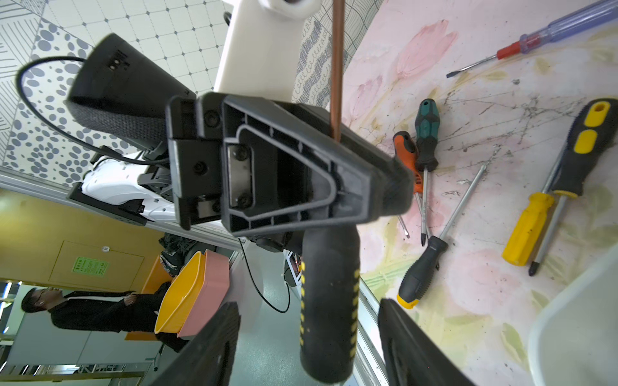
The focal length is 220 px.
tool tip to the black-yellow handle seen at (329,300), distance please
1.5 cm

